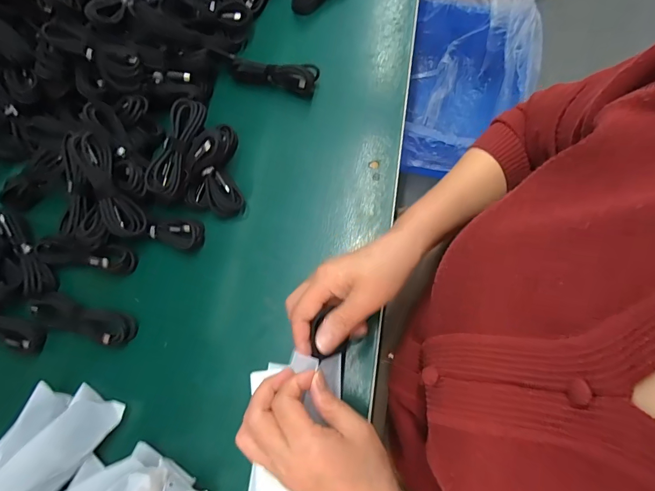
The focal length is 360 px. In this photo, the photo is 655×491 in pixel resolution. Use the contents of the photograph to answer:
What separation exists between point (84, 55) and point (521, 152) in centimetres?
48.8

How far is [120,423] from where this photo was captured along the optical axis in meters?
0.355

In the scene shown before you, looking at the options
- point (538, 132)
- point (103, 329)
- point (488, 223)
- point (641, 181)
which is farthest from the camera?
point (103, 329)

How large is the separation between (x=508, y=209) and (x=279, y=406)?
0.213m

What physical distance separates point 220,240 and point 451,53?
1.316 meters

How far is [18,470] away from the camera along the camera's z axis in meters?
0.306

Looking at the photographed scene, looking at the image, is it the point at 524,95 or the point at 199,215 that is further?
the point at 524,95

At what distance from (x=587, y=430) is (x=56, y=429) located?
0.406m

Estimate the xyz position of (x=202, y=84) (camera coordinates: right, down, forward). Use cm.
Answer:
(-16.0, -20.7, 46.5)

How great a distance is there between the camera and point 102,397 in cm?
36.7

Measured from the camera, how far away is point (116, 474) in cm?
29.2

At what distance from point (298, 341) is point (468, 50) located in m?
1.410

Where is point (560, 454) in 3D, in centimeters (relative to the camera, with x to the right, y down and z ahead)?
(11.0, 9.9, 17.1)

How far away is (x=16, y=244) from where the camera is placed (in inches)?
15.79

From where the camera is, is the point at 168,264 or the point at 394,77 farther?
the point at 394,77

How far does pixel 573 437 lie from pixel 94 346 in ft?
1.390

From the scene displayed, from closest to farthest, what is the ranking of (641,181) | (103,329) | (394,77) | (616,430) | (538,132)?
(616,430) → (641,181) → (538,132) → (103,329) → (394,77)

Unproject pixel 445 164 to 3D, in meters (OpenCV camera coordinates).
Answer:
(0.353, -0.243, 1.090)

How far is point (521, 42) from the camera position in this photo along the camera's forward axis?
1124mm

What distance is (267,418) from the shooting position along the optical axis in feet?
0.889

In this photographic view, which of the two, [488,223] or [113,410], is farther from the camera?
[113,410]

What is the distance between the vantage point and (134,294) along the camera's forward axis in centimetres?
39.6

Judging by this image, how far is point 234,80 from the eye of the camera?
0.475 meters
